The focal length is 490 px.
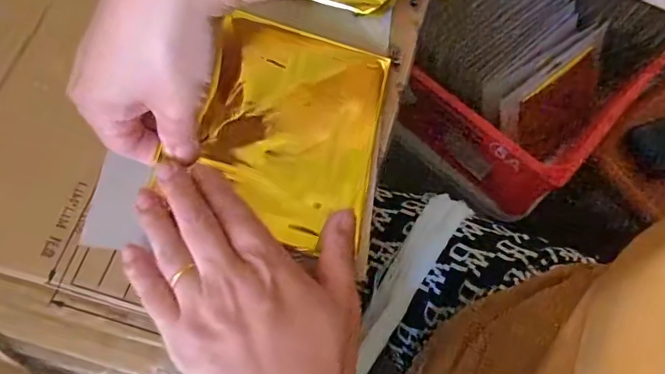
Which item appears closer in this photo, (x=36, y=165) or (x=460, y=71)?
(x=36, y=165)

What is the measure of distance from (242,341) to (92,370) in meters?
0.098

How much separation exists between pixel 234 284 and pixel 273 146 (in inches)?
3.80

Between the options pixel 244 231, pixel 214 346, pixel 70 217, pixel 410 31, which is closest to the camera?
pixel 214 346

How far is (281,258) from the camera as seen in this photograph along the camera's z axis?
25.3 centimetres

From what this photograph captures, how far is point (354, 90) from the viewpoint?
324 mm

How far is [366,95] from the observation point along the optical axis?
1.068 ft

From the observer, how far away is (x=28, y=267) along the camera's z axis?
283 millimetres

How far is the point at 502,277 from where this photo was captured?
46.5cm

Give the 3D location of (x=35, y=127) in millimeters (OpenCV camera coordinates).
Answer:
(-183, -37, 311)

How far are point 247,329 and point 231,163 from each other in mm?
107

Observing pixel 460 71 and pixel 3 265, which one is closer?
pixel 3 265

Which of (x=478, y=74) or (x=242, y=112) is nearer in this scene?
(x=242, y=112)

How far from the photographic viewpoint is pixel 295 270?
251 millimetres

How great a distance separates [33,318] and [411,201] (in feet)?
1.289

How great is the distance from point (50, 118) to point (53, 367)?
0.149 meters

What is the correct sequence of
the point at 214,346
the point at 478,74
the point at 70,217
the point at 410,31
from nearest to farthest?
the point at 214,346 < the point at 70,217 < the point at 410,31 < the point at 478,74

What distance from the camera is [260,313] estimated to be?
0.235 meters

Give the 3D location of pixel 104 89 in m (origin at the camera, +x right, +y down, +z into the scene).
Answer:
(-0.107, -0.046, 0.236)

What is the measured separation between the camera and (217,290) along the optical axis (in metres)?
0.244

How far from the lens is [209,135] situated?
0.303 m

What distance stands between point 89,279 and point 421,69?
51.5 cm

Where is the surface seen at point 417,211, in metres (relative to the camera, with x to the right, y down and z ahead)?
(0.095, 0.027, 0.548)
